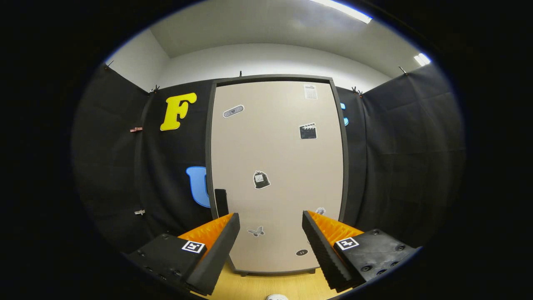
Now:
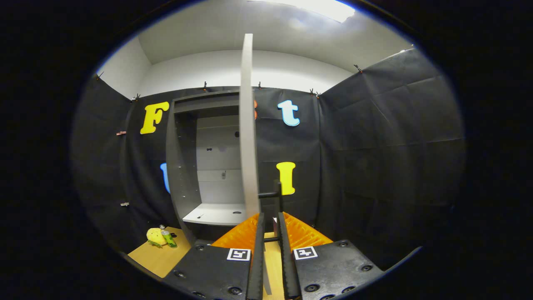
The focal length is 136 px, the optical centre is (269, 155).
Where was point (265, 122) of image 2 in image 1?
hidden
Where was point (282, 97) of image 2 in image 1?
hidden
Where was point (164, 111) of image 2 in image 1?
[190, 104]
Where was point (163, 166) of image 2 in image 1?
[190, 170]
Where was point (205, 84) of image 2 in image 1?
[241, 73]
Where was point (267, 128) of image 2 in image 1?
hidden
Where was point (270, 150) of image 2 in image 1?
hidden
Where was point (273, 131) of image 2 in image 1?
hidden
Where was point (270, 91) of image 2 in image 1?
hidden
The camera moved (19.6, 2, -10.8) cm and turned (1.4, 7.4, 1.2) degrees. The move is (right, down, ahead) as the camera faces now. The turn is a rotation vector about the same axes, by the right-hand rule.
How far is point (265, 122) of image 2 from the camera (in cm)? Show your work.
Same point in image 1: hidden, so can't triangulate
Estimated depth ≈ 108.0 cm
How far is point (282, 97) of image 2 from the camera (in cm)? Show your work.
Same point in image 1: hidden, so can't triangulate
Estimated depth ≈ 113.4 cm
